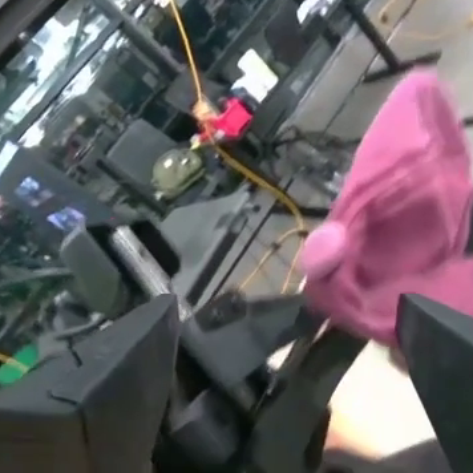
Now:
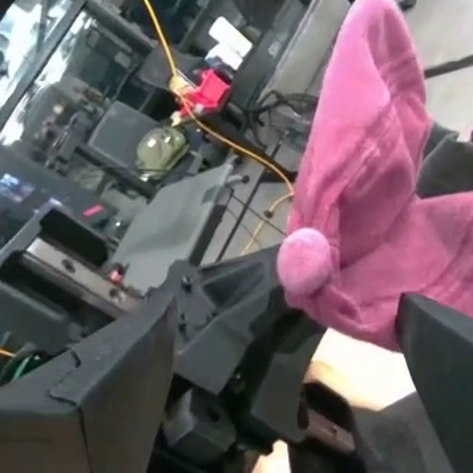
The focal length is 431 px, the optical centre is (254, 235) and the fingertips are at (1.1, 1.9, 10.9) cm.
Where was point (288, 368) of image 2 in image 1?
[306, 397]
